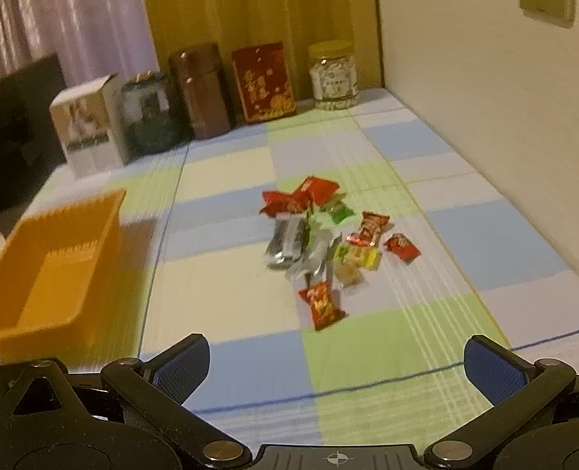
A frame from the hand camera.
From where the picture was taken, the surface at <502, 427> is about 5.7 cm away.
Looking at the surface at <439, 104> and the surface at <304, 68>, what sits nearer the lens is the surface at <439, 104>.
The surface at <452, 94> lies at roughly 56.3 cm from the camera.
